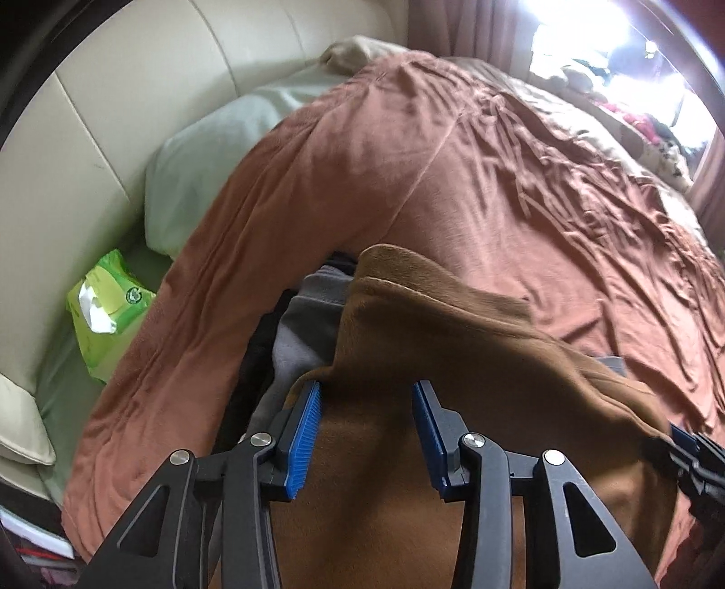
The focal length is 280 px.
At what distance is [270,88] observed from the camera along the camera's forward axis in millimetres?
259

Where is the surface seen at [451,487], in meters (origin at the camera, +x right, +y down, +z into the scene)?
(0.024, 0.047, 0.062)

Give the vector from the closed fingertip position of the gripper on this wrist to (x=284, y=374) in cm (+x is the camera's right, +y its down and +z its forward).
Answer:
(-4.1, -0.4, 0.8)

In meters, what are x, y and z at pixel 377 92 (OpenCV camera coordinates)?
(0.015, -0.241, 0.234)

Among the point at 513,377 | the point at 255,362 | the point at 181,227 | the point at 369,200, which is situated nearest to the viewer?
the point at 513,377

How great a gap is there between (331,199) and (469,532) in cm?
20.6

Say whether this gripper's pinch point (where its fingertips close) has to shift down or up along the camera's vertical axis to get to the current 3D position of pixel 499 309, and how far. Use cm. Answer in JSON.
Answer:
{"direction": "up", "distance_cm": 3.7}

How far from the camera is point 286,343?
15.0cm

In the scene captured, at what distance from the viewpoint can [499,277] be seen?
25.1 centimetres

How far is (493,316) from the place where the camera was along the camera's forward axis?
0.122 meters

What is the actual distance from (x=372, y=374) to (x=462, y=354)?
1.65 inches

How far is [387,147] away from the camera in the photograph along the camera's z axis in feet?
0.668

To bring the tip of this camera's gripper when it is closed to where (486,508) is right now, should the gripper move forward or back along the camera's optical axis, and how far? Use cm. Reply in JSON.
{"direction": "back", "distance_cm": 8.2}

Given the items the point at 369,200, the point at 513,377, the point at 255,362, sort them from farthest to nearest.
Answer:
the point at 369,200 > the point at 255,362 > the point at 513,377

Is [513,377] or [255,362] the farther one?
[255,362]

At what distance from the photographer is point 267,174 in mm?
194

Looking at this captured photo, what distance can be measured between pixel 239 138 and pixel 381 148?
0.138 metres

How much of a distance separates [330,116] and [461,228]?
0.158 metres

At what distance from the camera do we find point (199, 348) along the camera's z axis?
7.68 inches

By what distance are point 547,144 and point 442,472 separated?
27.39 inches

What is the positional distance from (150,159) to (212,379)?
26.7 centimetres

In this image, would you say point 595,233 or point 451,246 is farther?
point 595,233

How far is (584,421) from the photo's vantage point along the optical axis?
0.341 ft

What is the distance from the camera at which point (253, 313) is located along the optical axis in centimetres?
20.4

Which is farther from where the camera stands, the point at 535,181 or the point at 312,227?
the point at 535,181

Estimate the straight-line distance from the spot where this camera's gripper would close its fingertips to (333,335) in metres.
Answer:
0.034

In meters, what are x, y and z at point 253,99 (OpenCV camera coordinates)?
(-0.129, -0.251, 0.237)
